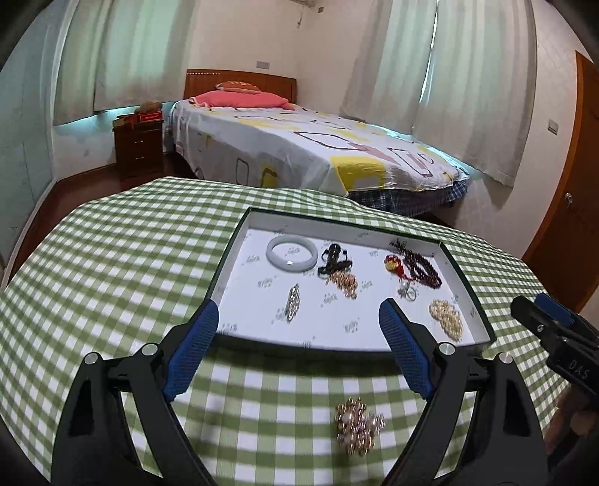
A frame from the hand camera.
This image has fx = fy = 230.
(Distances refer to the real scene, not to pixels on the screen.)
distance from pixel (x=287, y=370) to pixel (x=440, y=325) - 201 mm.
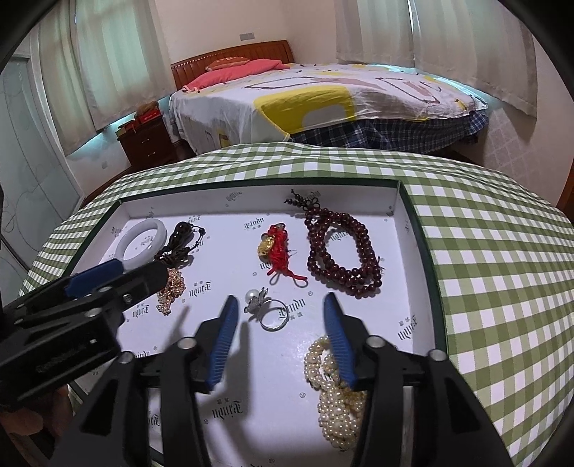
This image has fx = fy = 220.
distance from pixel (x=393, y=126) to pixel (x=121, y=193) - 661 mm.
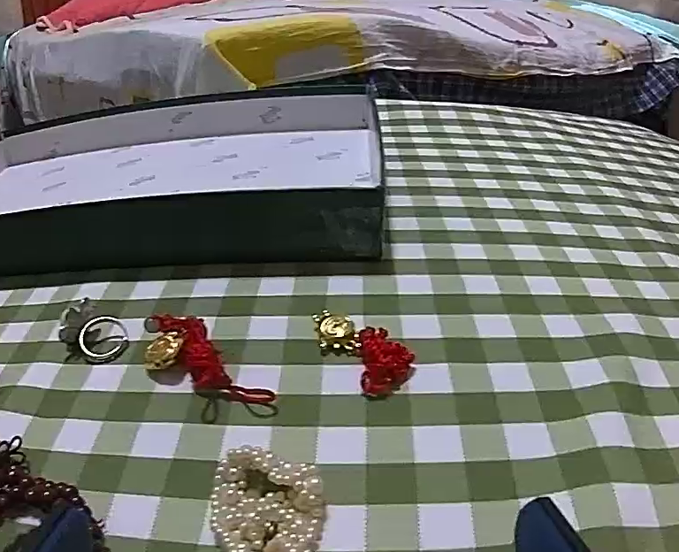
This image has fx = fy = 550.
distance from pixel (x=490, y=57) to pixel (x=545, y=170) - 605 mm.
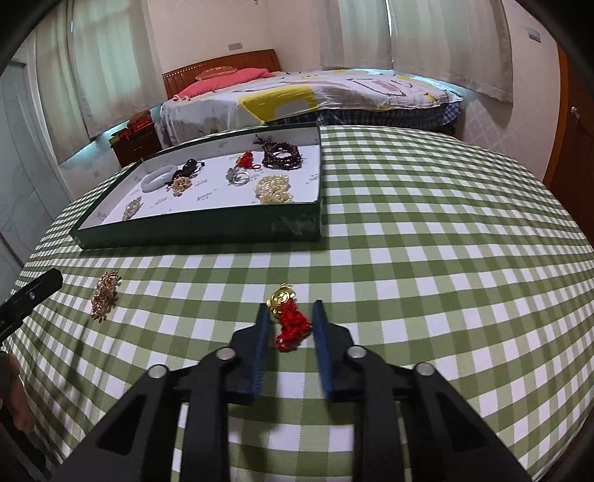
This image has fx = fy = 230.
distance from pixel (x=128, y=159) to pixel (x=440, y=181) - 2310 mm.
